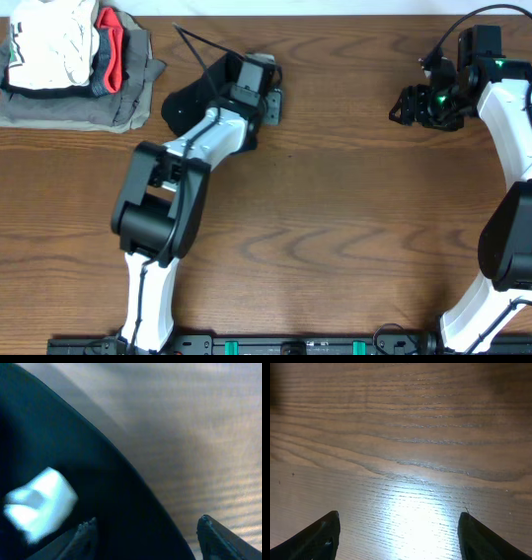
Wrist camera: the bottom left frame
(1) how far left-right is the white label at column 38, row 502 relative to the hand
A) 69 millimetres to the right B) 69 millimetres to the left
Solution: B)
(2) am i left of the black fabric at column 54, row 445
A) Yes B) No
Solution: B)
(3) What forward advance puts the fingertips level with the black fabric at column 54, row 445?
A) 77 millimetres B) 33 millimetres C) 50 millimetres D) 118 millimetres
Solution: C)
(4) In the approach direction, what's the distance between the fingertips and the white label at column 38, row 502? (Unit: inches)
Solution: 0.7 inches
